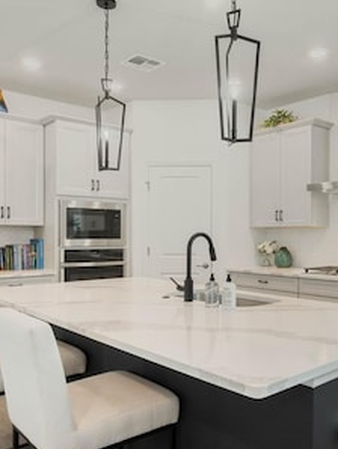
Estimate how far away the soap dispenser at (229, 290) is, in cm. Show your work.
Opposite edges: (228, 272), (228, 307)
Actual span ≈ 17.3 cm
Span in the image = 307 - 272 = 35 px
Focal length ≈ 460 px
Depth = focal length × actual span / span in the image = 460 × 17.3 / 35 = 227.4 cm
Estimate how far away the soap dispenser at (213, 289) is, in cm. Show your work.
Opposite edges: (212, 272), (210, 305)
Actual span ≈ 16.7 cm
Span in the image = √((212 - 210)² + (305 - 272)²) = 33 px
Depth = focal length × actual span / span in the image = 460 × 16.7 / 33 = 232.8 cm
